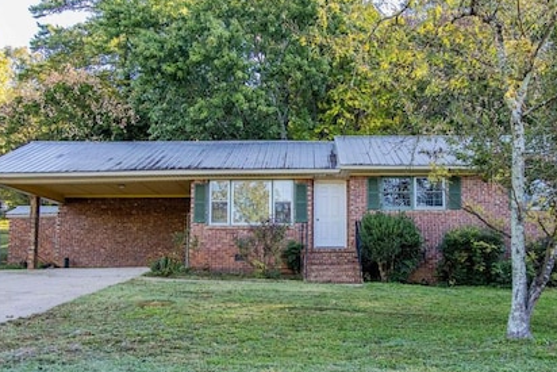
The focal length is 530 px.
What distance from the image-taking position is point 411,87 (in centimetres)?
687

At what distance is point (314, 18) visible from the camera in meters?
18.6

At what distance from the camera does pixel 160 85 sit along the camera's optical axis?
765 inches

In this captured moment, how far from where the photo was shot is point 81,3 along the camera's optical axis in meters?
26.0

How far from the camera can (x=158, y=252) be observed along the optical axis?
1777 cm

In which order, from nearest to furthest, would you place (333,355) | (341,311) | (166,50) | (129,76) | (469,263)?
1. (333,355)
2. (341,311)
3. (469,263)
4. (166,50)
5. (129,76)

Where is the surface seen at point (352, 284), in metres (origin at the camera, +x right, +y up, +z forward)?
(1.59, -2.13, 11.31)

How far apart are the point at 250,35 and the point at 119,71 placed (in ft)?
20.1

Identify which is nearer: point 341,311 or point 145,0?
point 341,311

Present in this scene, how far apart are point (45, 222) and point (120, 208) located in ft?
8.38

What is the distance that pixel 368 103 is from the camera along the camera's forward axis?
15677mm

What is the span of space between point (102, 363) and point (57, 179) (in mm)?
10781

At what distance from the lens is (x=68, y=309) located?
7.83 metres

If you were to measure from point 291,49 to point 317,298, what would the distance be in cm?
1220

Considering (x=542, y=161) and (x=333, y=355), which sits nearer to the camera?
(x=333, y=355)

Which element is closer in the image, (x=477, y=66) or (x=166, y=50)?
(x=477, y=66)

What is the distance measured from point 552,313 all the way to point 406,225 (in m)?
5.01

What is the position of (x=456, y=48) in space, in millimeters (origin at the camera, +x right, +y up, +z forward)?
(2145, 1661, 6311)

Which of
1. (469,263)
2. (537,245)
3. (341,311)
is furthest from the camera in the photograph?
(469,263)

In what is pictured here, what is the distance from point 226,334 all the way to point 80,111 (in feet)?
55.5

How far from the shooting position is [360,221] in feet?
43.4

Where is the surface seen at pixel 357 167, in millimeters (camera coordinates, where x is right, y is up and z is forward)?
(1954, 461, 12998)

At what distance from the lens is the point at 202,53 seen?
18.0m
